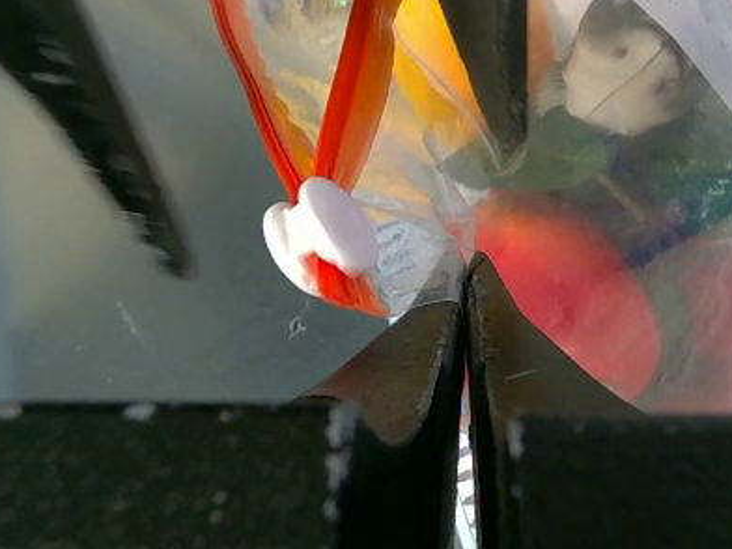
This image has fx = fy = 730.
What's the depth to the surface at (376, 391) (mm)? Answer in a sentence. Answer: Its depth is about 83 millimeters.
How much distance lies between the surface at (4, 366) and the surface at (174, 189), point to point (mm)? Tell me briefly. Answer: Close to 187 millimeters.
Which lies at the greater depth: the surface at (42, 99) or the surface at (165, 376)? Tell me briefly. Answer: The surface at (165, 376).
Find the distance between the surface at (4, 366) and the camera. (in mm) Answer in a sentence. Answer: The camera is 573 millimeters from the surface at (4, 366).
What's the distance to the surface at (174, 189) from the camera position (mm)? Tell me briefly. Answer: Looks like 522 millimeters.
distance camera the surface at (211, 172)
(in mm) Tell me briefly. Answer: 508 millimeters, roughly.
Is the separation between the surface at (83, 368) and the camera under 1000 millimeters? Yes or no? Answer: yes
